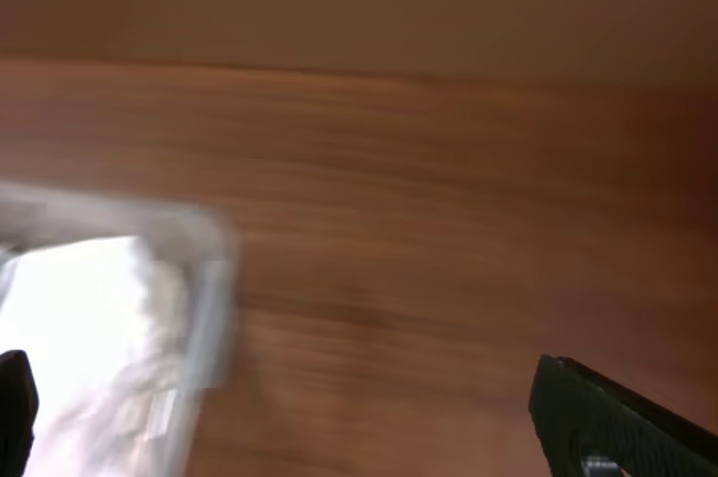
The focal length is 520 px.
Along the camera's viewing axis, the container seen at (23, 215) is 45.1 cm out.
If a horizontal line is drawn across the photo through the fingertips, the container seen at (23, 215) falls above it.
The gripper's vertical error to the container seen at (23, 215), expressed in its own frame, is 13.7 cm down.
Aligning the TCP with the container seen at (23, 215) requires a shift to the left.
